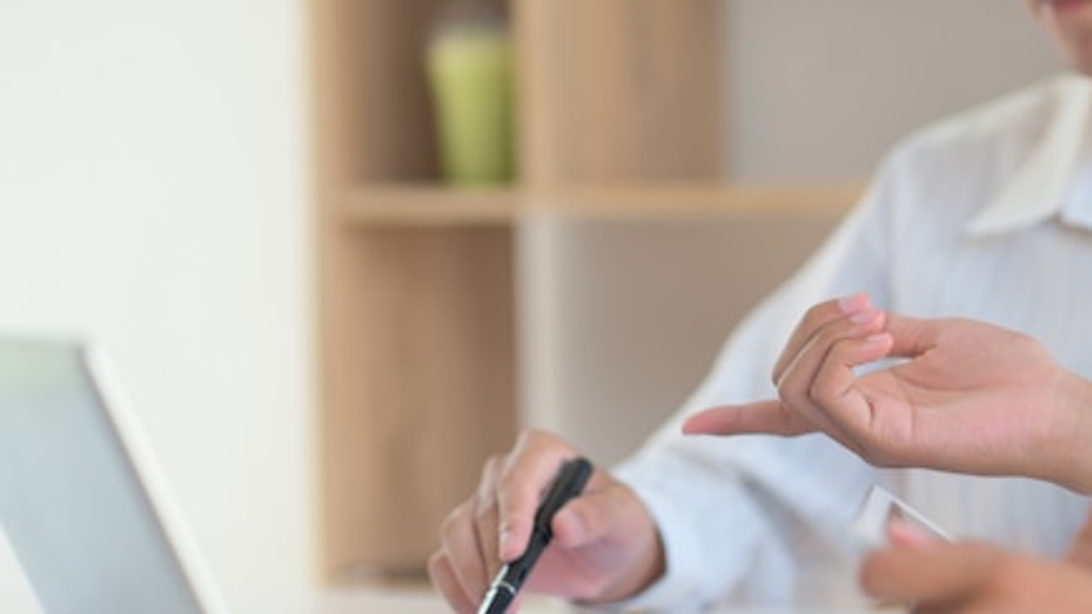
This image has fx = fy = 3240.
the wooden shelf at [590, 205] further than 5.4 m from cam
No
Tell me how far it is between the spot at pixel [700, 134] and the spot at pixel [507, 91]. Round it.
0.2 m
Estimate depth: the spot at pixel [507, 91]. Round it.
2.6 m
